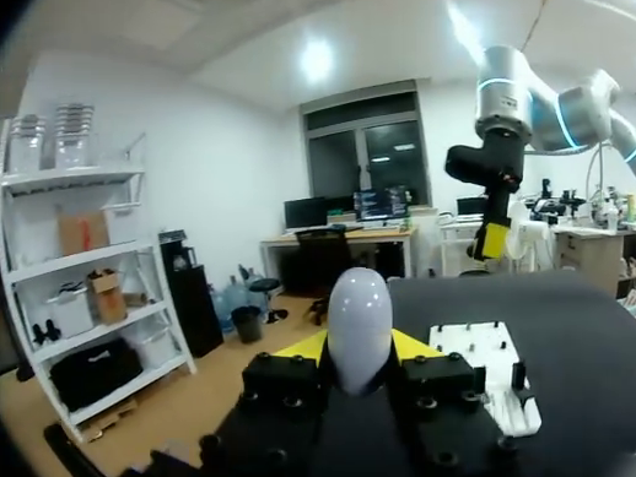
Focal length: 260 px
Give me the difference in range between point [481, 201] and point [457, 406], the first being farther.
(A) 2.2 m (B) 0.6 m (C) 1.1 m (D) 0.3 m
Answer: A
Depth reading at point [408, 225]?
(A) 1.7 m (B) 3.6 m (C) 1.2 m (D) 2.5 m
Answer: D
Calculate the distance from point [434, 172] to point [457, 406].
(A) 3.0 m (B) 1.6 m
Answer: A
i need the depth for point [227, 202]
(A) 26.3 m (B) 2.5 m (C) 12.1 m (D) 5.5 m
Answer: B
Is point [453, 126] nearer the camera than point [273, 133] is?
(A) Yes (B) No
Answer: A
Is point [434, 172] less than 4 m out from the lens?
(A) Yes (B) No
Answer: A
